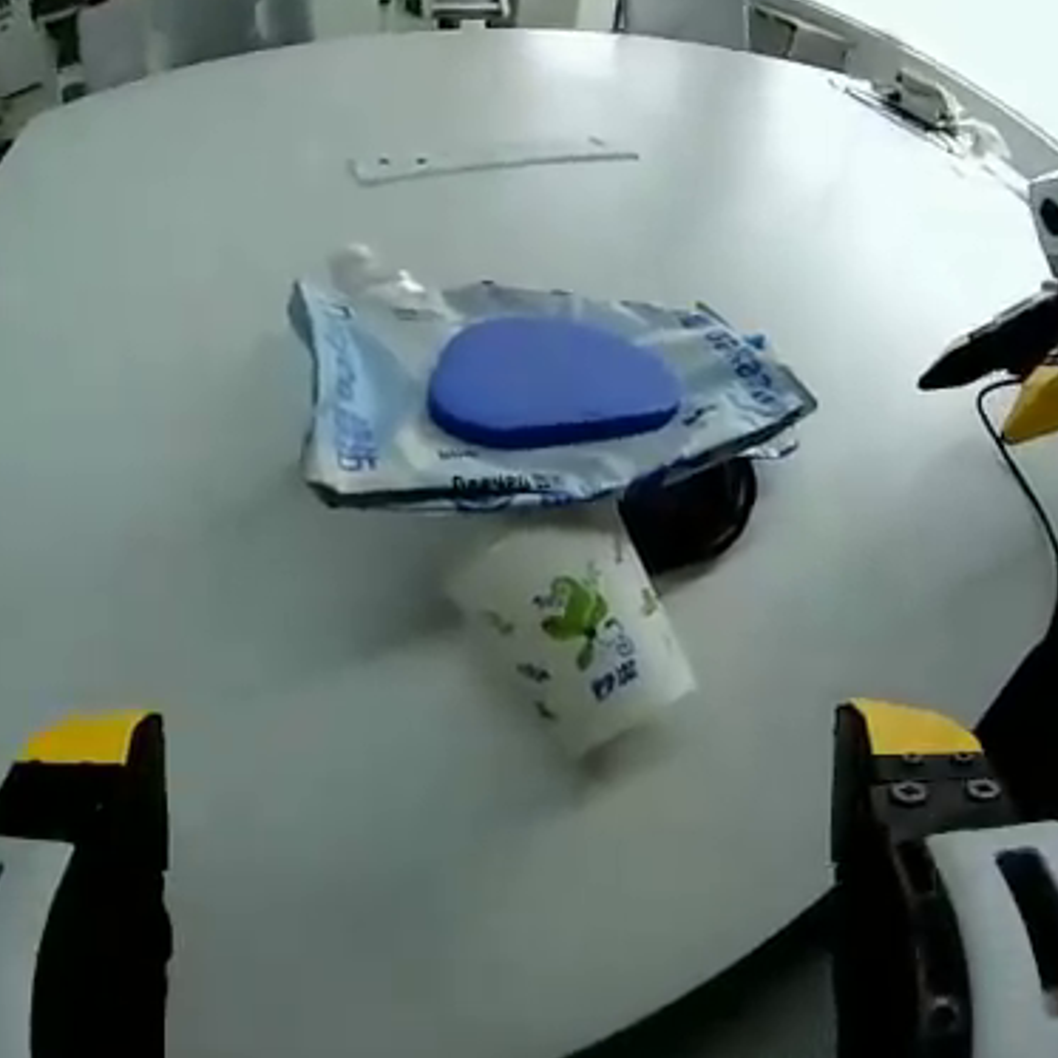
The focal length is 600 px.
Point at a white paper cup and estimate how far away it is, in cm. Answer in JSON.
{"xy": [574, 631], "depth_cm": 19.1}
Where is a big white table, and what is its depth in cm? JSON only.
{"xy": [143, 262], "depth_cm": 38.8}
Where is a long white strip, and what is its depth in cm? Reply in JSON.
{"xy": [497, 154], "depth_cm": 52.9}
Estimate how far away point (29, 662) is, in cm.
20.3
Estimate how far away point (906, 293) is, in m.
0.472
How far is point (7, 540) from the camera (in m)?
0.238
